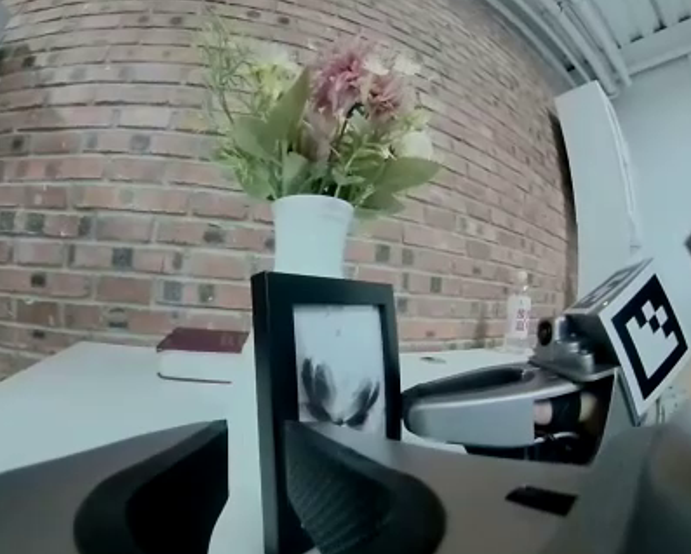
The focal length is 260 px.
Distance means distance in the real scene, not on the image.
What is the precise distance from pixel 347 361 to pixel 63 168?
614 millimetres

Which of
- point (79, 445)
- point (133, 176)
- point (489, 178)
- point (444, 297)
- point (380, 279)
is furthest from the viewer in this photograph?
point (489, 178)

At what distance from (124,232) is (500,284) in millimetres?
1060

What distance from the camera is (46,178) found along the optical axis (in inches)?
11.00

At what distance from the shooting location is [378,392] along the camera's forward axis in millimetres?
176

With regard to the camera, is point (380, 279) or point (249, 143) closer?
point (249, 143)

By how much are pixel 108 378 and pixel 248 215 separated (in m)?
0.381

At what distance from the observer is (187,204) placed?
0.428m

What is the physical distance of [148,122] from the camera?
1.260 ft

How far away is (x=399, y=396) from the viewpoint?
0.187 meters

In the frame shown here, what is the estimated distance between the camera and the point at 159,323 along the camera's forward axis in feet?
1.319

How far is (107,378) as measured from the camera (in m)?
0.235

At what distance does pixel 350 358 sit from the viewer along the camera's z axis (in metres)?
0.159

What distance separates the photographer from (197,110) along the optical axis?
43.2 cm

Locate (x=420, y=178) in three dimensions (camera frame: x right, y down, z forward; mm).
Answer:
(55, -69, 187)

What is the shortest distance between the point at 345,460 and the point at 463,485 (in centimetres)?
3.4

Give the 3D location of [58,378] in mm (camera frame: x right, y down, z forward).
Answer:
(-350, 135, 188)

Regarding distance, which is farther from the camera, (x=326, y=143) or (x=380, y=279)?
(x=380, y=279)

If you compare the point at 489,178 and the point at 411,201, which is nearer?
the point at 411,201

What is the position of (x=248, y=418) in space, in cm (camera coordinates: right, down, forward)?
(-5.9, 9.3, 14.9)

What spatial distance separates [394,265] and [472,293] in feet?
1.027

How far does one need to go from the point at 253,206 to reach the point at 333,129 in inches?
15.31

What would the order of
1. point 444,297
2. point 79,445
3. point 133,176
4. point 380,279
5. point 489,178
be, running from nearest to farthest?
point 79,445 → point 133,176 → point 380,279 → point 444,297 → point 489,178
